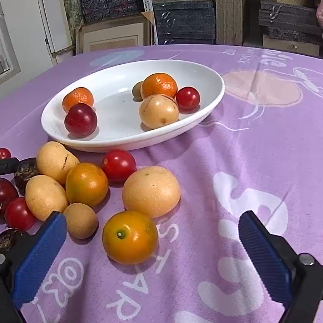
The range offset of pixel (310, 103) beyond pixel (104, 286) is 15.0 cm.
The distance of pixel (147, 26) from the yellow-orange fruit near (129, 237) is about 138.0 cm.
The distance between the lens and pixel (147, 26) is 118.3 cm.
